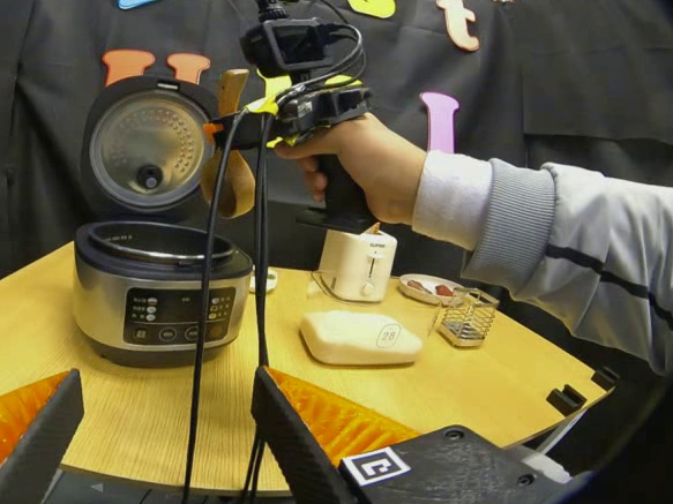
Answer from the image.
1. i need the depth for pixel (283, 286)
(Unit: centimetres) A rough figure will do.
82 centimetres
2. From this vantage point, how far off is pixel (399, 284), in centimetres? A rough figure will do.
96 centimetres
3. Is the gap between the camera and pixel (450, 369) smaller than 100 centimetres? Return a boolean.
true
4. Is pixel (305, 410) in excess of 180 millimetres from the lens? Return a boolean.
false
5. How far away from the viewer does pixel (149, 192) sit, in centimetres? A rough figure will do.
49 centimetres
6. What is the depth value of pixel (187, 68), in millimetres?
857 millimetres
